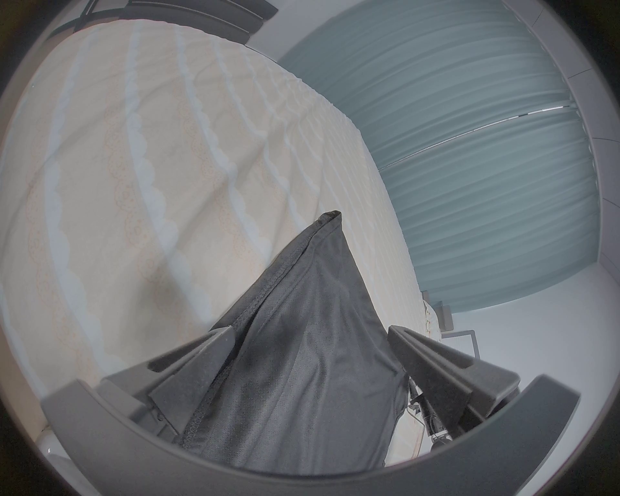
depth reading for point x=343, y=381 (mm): 195
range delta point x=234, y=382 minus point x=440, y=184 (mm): -1019
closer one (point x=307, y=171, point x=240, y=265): point x=240, y=265
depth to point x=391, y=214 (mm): 907
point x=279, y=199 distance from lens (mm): 199
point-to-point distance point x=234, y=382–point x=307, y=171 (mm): 297
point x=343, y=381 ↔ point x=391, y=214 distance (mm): 914
